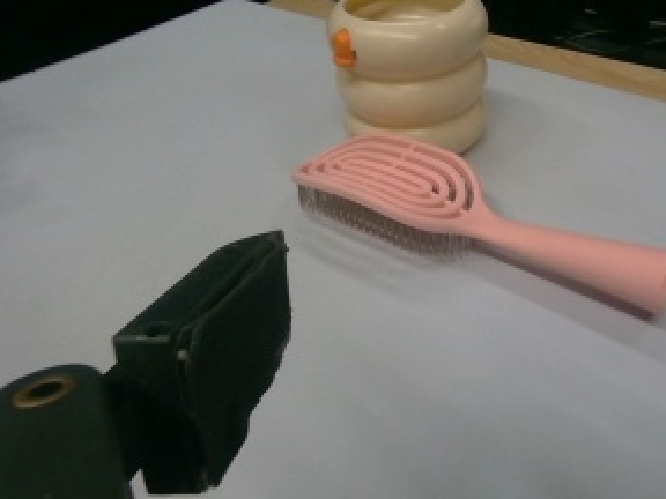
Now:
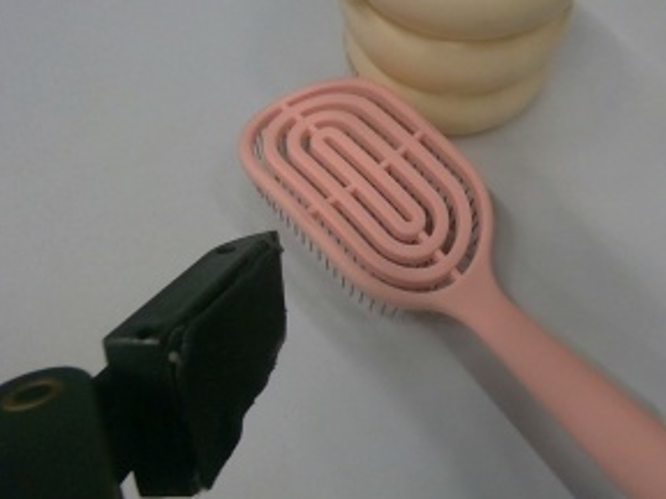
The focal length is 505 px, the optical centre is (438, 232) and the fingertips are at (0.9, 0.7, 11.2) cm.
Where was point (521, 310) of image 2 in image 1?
[516, 221]
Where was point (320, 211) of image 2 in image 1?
[361, 188]
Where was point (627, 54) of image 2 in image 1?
[538, 104]
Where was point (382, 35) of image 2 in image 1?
[372, 93]
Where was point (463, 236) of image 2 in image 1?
[461, 192]
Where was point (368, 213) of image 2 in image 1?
[392, 186]
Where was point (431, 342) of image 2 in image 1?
[460, 273]
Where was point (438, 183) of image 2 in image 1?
[434, 167]
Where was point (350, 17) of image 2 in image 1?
[348, 94]
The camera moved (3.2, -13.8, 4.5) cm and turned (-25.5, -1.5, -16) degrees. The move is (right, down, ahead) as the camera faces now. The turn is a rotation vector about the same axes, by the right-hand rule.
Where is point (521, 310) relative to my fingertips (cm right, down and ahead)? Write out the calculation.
In image 1: (516, 221)
Lens distortion: small
With the camera's turn undone = (516, 221) rotated by (25.5, 1.5, 16) degrees = (573, 8)
Disparity in y = 8 − 310 = -302 px
Pixels from centre = 8 − 232 = -224 px
Depth = (focal length × move down − pixels from centre × move ahead) / disparity = (505 × (-13.8) − (-224) × 4.5) / (-302) = (-6969 − (-1008)) / (-302) = -5961 / (-302) = 19.7 cm
Right of the camera = (x − centre x) × depth / focal length = (521 − 438) × 19.7 / 505 = 3.2 cm
Down from the camera = (y − centre y) × depth / focal length = (310 − 232) × 19.7 / 505 = 3.0 cm
Offset = (right, down, depth) − fingertips = (3.2, 3.0, 19.7) − (0.9, 0.7, 11.2) = (2.3, 2.3, 8.5) cm
Between the fingers? no
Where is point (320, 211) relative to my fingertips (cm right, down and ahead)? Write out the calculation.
In image 1: (361, 188)
Lens distortion: small
With the camera's turn undone = (361, 188) rotated by (25.5, 1.5, 16) degrees = (416, -84)
Disparity in y = -84 − 211 = -295 px
Pixels from centre = -84 − 232 = -316 px
Depth = (focal length × move down − pixels from centre × move ahead) / disparity = (505 × (-13.8) − (-316) × 4.5) / (-295) = (-6969 − (-1422)) / (-295) = -5547 / (-295) = 18.8 cm
Right of the camera = (x − centre x) × depth / focal length = (320 − 438) × 18.8 / 505 = -4.4 cm
Down from the camera = (y − centre y) × depth / focal length = (211 − 232) × 18.8 / 505 = -0.8 cm
Offset = (right, down, depth) − fingertips = (-4.4, -0.8, 18.8) − (0.9, 0.7, 11.2) = (-5.3, -1.5, 7.6) cm
Between the fingers? no
